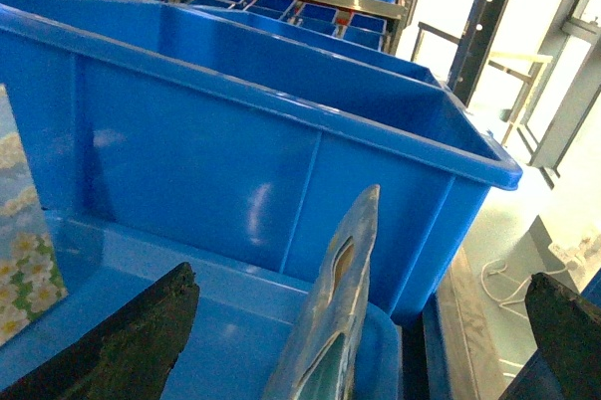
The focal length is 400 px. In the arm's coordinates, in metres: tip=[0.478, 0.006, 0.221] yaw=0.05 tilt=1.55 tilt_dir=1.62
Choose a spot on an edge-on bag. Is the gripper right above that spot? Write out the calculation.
Edge-on bag: pixel (334, 328)
Spot straight below the gripper: (325, 388)
Offset right in the image ≈ 0.000 m
Offset up in the image ≈ 0.012 m
Image right, in the arm's axes = (cos(yaw), sin(yaw)) = (cos(0.05), sin(0.05)) = (0.999, 0.050)
Image up, in the arm's axes = (-sin(yaw), cos(yaw)) = (-0.050, 0.999)
Move = offset right * image right + offset up * image up = 0.000 * (0.999, 0.050) + 0.012 * (-0.050, 0.999) = (-0.001, 0.012) m
Goal = tip + move = (0.478, 0.006) + (-0.001, 0.012) = (0.477, 0.018) m
Distance to move = sqrt((-0.001)^2 + 0.012^2) = 0.012 m
Lined up (within 0.02 m)? 0.012 < 0.02, so yes
